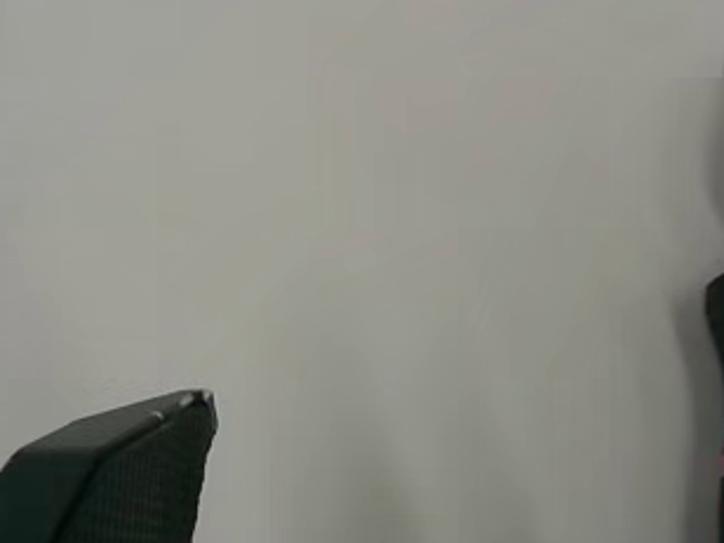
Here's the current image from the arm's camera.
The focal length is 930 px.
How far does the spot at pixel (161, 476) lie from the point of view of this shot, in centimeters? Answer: approx. 9 cm
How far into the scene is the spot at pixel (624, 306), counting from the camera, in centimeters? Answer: approx. 20 cm
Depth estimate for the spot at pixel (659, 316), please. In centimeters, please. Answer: approx. 19 cm
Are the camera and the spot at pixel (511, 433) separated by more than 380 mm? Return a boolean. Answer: false
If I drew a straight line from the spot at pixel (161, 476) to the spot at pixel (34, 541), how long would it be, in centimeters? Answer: approx. 2 cm
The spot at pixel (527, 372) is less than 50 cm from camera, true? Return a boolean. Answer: true
